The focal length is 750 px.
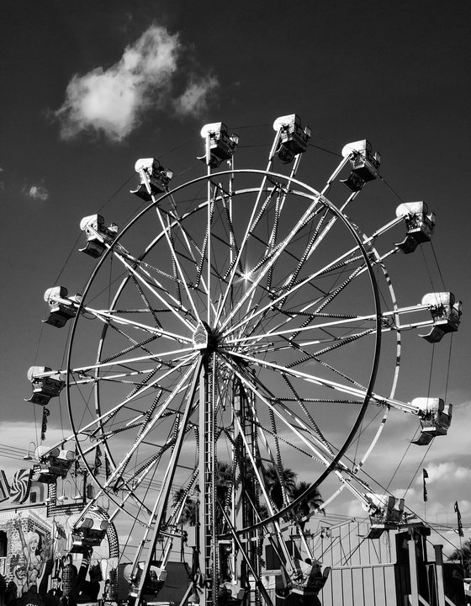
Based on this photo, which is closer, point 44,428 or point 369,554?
point 369,554

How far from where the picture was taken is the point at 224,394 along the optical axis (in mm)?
22453

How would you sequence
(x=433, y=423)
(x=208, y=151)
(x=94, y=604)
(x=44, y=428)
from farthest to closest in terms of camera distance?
(x=44, y=428), (x=94, y=604), (x=208, y=151), (x=433, y=423)

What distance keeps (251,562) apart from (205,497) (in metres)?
3.47

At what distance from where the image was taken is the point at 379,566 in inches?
875

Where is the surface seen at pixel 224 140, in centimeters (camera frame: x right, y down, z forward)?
(-33, -502, 2327)

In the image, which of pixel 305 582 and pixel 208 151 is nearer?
pixel 305 582

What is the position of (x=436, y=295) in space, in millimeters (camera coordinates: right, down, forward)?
(5344, -212, 19891)

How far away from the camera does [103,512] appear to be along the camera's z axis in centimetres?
2602

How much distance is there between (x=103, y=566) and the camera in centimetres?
3316

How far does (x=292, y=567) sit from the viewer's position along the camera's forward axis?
19.6 m

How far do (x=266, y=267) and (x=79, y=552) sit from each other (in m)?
10.1

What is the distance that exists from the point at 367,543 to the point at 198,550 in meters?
7.53

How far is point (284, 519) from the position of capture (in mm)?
27812

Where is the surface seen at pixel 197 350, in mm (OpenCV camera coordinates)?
(-1023, 1271, 20047)

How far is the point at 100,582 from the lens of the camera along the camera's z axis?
102ft

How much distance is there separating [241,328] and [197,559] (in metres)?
6.71

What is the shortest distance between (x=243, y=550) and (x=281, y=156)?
1153 cm

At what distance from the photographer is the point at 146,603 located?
66.1 ft

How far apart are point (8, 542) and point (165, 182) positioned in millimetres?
21112

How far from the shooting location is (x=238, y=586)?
19.4m

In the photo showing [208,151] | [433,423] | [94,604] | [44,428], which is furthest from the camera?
[44,428]

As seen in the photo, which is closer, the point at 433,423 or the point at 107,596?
the point at 433,423
